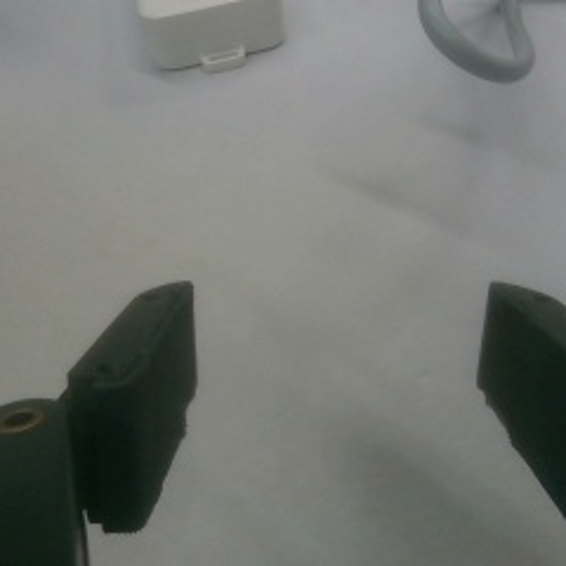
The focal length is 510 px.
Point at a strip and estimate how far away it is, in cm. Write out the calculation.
Location: (213, 31)
Edge pixels: (142, 35), (284, 35)
Size in pixels = 284 - 142 = 142 px
Real size ~ 7.0 cm
Distance = focal length * real size / size in pixels = 510 * 7.0 / 142 = 25.1 cm
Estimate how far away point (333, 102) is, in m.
0.231
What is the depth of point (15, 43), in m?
0.295
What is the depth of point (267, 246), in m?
0.184
